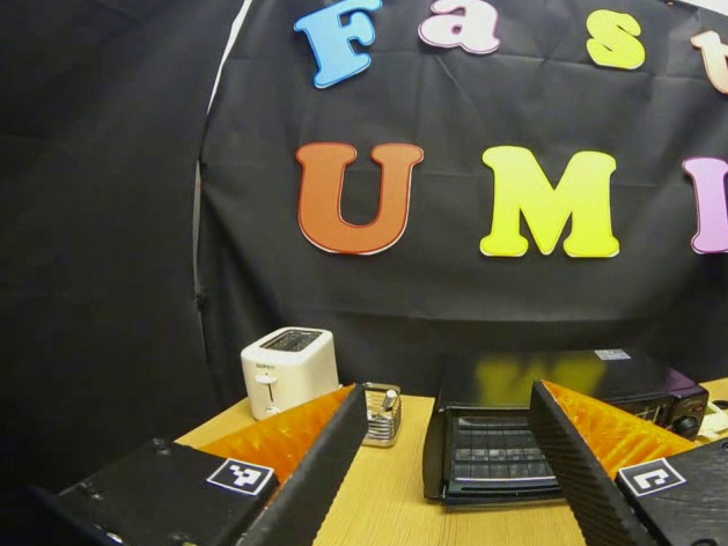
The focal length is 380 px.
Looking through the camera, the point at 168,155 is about 75 centimeters away.
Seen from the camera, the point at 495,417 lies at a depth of 32 centimeters.
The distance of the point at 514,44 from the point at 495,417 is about 96 centimeters.
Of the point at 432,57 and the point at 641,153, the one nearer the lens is the point at 641,153.
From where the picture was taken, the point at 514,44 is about 72 centimeters away.
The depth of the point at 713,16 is 47 centimeters.
